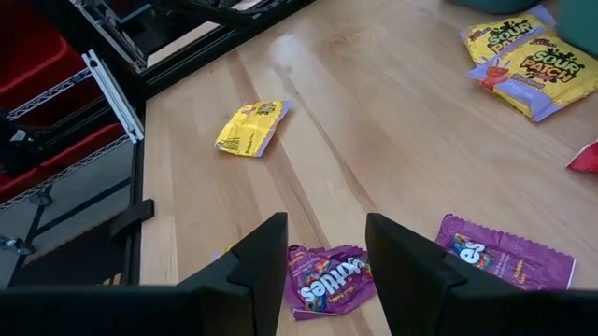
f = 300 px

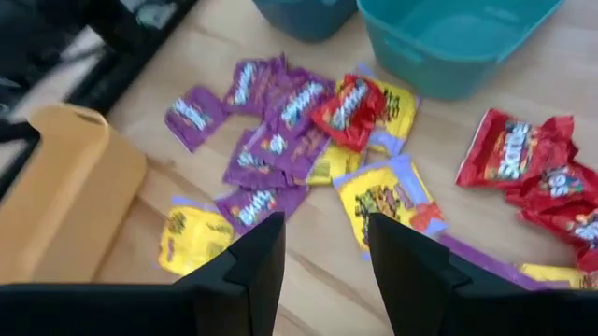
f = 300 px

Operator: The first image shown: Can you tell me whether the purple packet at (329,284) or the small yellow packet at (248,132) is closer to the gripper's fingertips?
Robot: The purple packet
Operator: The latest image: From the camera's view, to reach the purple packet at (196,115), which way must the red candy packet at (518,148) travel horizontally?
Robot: Left
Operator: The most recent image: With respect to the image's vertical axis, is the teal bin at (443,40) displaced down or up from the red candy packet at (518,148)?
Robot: Up
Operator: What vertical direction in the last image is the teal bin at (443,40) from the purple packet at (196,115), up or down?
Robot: Up
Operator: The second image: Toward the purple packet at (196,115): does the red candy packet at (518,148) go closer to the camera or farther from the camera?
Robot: Farther
